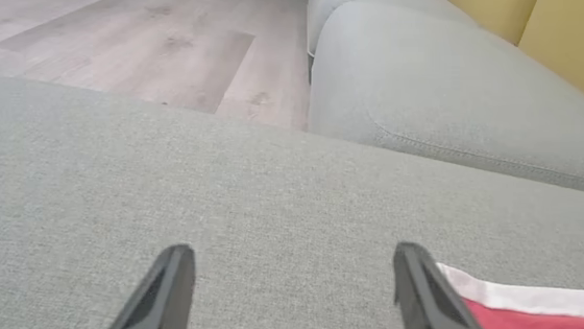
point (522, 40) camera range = 165 cm.
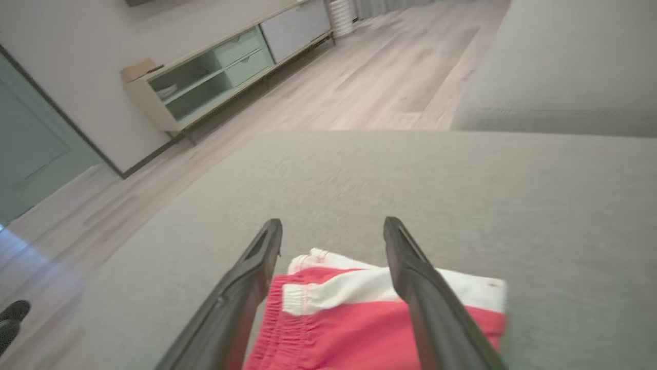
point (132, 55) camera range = 169 cm.
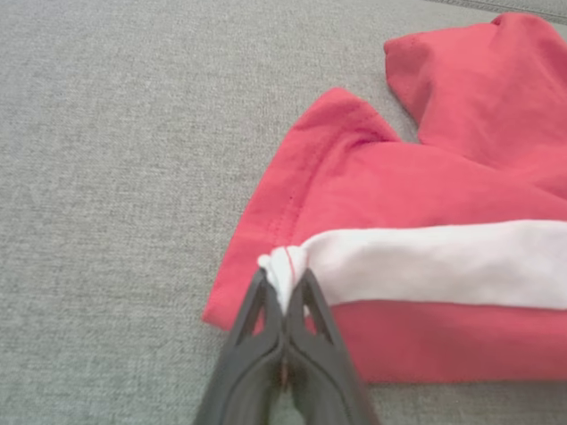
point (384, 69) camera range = 24 cm.
